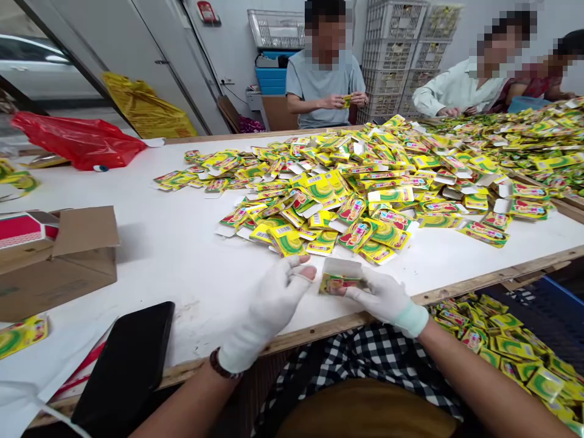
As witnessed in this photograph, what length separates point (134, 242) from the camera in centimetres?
56.7

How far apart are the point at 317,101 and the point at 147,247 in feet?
3.851

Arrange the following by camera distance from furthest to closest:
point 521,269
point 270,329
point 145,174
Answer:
1. point 145,174
2. point 521,269
3. point 270,329

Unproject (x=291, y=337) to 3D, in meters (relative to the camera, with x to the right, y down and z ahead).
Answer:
(0.002, 0.239, 0.303)

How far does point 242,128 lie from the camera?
2.443 meters

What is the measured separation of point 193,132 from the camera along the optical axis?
218.7cm

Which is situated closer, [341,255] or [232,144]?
[341,255]

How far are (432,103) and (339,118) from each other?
1.863ft

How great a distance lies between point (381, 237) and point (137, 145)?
3.868 feet

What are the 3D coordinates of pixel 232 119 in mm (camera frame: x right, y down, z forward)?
(-596, -1396, 2234)

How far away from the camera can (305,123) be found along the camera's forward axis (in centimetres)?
137.5

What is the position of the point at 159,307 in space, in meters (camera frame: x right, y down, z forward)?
(-0.223, 0.208, 0.405)

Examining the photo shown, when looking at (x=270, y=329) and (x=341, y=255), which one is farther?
(x=341, y=255)

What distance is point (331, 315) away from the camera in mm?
326

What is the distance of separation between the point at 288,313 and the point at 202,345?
0.685ft

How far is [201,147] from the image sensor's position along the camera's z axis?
1029 mm

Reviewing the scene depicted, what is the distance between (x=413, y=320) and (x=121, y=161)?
118.4cm

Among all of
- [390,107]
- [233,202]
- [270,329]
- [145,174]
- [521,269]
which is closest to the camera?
[270,329]

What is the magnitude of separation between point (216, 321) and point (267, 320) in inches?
7.34

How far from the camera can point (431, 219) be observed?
1.396 ft

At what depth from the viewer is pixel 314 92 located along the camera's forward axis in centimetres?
114.6

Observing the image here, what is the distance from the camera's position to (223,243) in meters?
0.512
